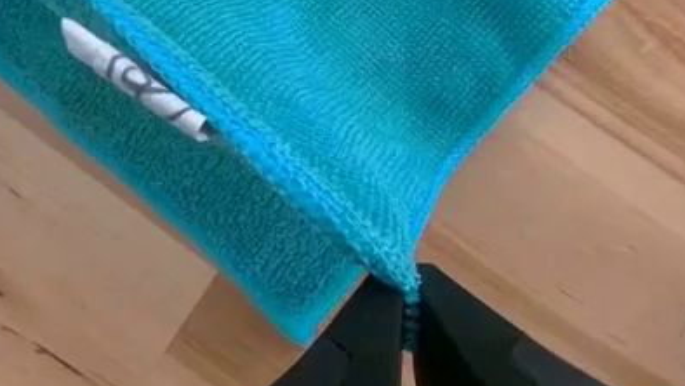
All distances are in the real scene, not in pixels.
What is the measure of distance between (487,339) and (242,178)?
0.352ft

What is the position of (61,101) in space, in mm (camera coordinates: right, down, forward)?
(-86, -28, 174)

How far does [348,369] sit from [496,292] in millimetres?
109

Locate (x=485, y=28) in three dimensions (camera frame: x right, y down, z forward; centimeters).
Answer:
(3.9, -4.4, 15.0)

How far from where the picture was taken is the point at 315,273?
16.3 cm

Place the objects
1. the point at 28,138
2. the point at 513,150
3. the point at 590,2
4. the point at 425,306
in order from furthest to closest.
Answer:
the point at 28,138, the point at 513,150, the point at 590,2, the point at 425,306

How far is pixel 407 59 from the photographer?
0.16 metres

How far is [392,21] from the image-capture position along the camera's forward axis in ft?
0.51

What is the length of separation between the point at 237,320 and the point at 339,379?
11.9cm

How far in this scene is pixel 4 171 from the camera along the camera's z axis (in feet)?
0.60

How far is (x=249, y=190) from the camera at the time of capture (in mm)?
165

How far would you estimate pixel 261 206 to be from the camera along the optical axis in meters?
0.17

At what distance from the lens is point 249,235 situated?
16.7 centimetres

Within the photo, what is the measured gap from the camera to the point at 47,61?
0.17m

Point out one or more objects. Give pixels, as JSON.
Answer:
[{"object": "white tag", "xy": [134, 80]}]

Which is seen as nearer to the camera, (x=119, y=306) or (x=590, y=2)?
(x=590, y=2)

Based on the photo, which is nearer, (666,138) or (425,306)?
(425,306)

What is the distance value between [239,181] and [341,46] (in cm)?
4.9
